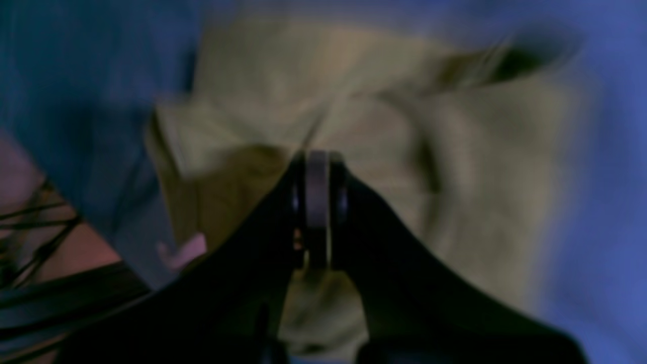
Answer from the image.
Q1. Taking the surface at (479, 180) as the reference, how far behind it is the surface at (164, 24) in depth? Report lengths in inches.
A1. 2.2 inches

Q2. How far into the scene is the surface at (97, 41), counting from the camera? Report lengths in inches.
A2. 8.6 inches

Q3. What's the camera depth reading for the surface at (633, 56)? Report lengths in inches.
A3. 4.9 inches

